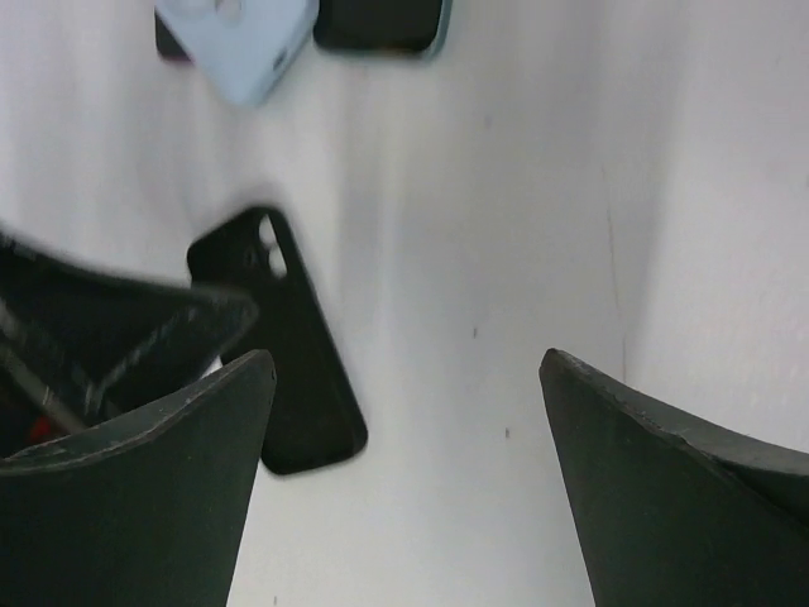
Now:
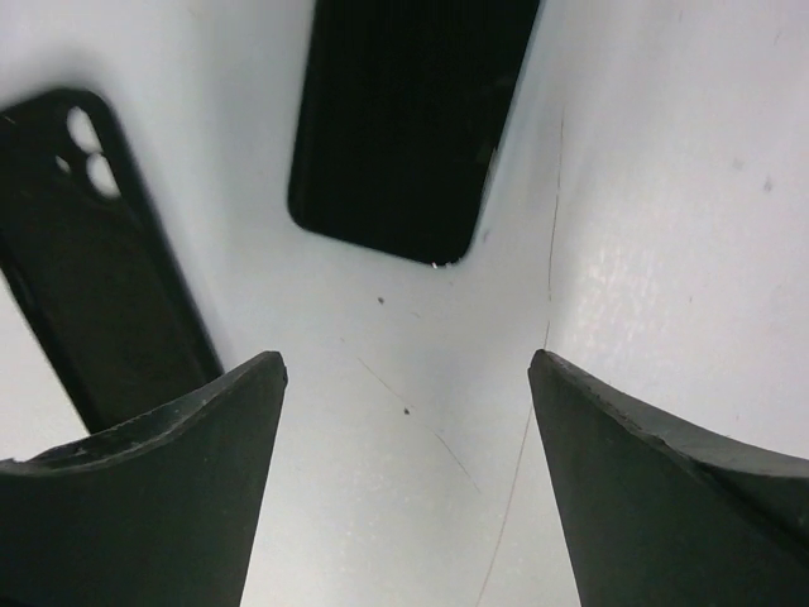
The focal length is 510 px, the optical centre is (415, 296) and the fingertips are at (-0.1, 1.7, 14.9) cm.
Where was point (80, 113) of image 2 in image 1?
[265, 221]
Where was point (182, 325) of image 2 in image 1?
[327, 366]
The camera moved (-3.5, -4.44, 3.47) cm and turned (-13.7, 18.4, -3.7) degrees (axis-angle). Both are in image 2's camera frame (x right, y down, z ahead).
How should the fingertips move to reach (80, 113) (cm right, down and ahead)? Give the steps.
Same point in image 1: (265, 221)
Lens distortion: small
With the camera's turn undone = (265, 221) rotated by (13.7, -18.4, 3.7) degrees = (50, 44)
Shift in y = 44 - 113 = -69 px
Pixels from centre = 44 - 296 = -252 px
Depth = (focal length · move down - pixels from centre · move ahead) / shift = (510 · (-4.44) - (-252) · 3.47) / (-69) = (-2264.4 - (-874.44)) / (-69) = -1389.96 / (-69) = 20.1 cm
Right of the camera ≈ -13.4 cm
Down from the camera ≈ -7.2 cm
Offset = (right, down, depth) - fingertips = (-13.4, -7.2, 20.1) - (-0.1, 1.7, 14.9) = (-13.3, -8.9, 5.2) cm
If I closed now, would that point be between the fingertips? no
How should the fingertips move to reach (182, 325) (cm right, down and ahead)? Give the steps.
Same point in image 1: (327, 366)
Lens distortion: small
With the camera's turn undone = (327, 366) rotated by (13.7, -18.4, 3.7) degrees = (141, 231)
Shift in y = 231 - 325 = -94 px
Pixels from centre = 231 - 296 = -65 px
Depth = (focal length · move down - pixels from centre · move ahead) / shift = (510 · (-4.44) - (-65) · 3.47) / (-94) = (-2264.4 - (-225.55)) / (-94) = -2038.85 / (-94) = 21.7 cm
Right of the camera ≈ -10.0 cm
Down from the camera ≈ 1.3 cm
Offset = (right, down, depth) - fingertips = (-10.0, 1.3, 21.7) - (-0.1, 1.7, 14.9) = (-9.9, -0.4, 6.8) cm
If I closed now, would that point be between the fingertips? no
